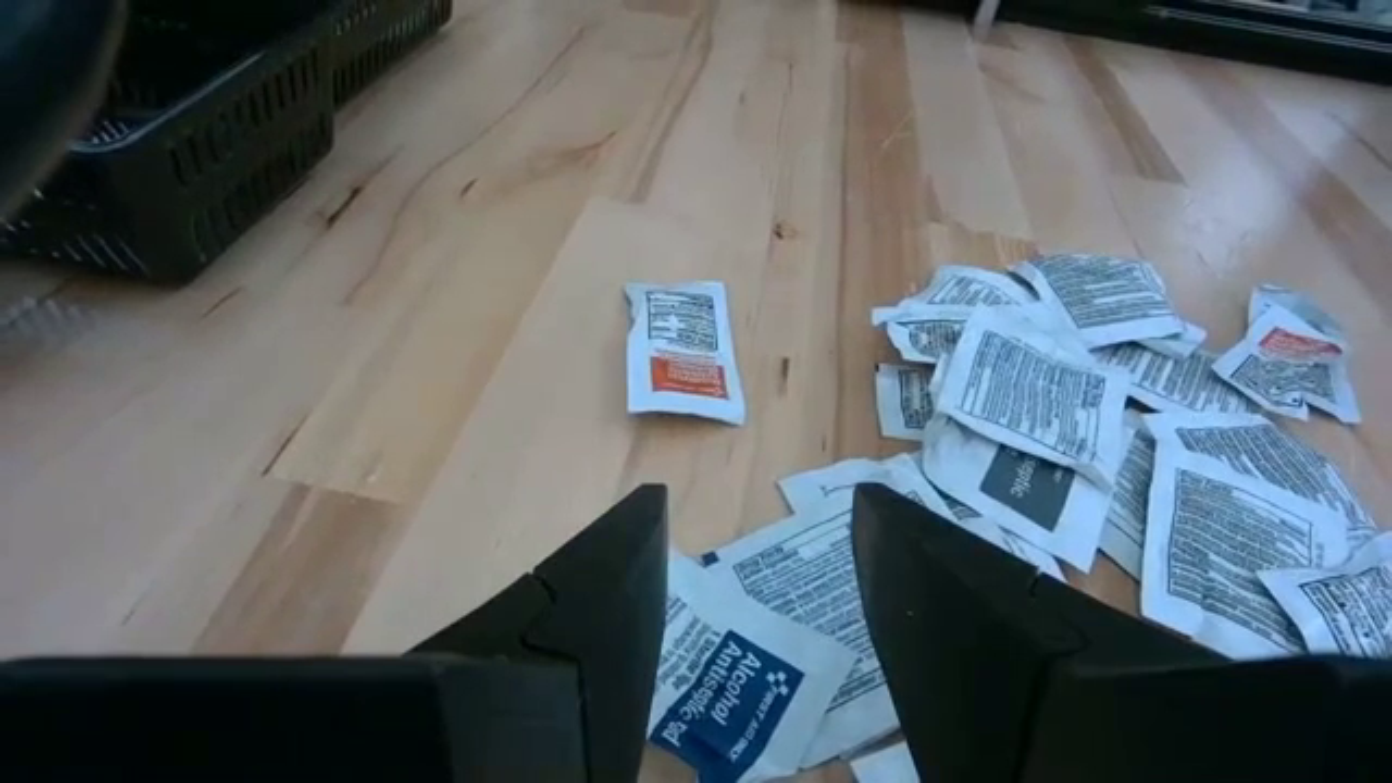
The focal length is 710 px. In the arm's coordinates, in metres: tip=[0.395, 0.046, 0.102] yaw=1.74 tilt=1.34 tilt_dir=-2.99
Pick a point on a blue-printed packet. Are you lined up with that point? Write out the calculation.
Blue-printed packet: at (729, 666)
Going straight down, the gripper lands at: (740, 702)
Error right in the picture ≈ -0.002 m
Error up in the picture ≈ 0.007 m
Picture right, in the arm's axes = (cos(yaw), sin(yaw)) = (cos(1.74), sin(1.74)) = (-0.168, 0.986)
Picture up, in the arm's axes = (-sin(yaw), cos(yaw)) = (-0.986, -0.168)
Move = error right × picture right + error up × picture up = -0.002 × (-0.168, 0.986) + 0.007 × (-0.986, -0.168) = (-0.007, -0.003) m
Goal = tip + move = (0.395, 0.046) + (-0.007, -0.003) = (0.388, 0.043) m
Length of the move = √((-0.007)² + (-0.003)²) = 0.008 m
Lined up (within 0.02 m)? 0.008 < 0.02, so yes
